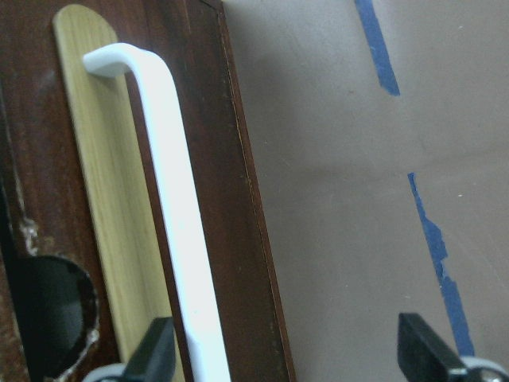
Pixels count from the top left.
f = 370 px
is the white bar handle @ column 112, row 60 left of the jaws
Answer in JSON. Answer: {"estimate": true}
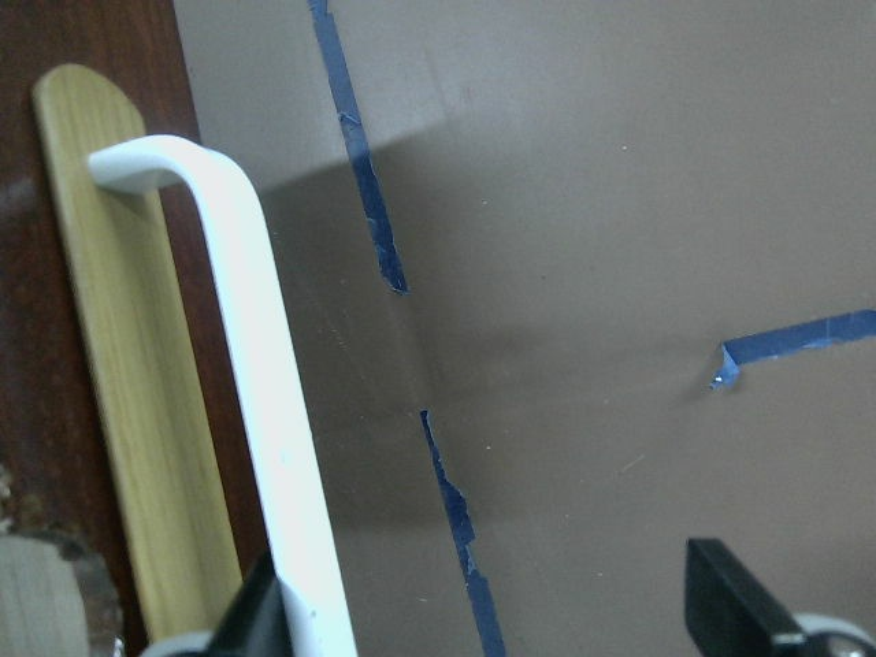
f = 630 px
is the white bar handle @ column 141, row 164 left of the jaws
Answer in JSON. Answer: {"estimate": true}
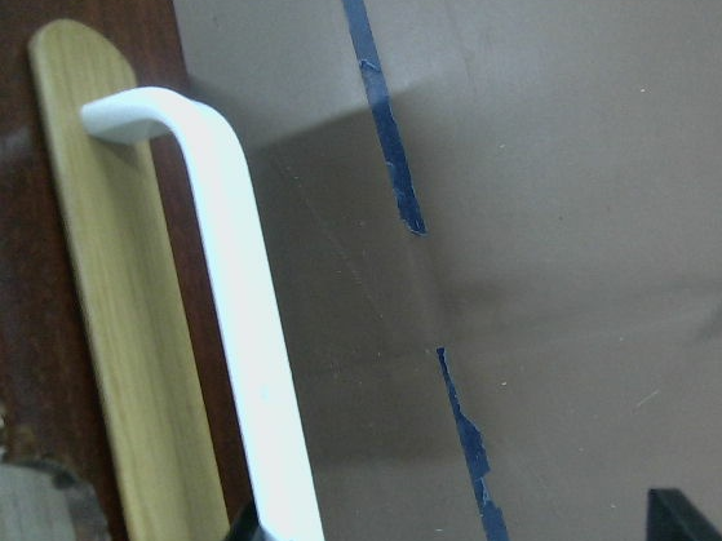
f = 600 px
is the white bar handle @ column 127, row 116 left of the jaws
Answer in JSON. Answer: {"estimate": true}
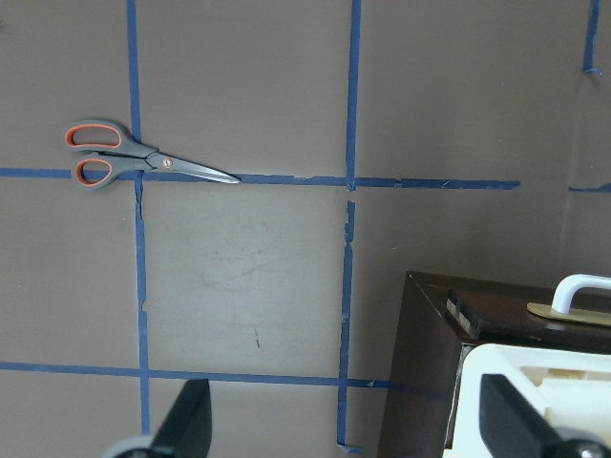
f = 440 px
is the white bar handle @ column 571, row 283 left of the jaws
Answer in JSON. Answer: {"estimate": false}
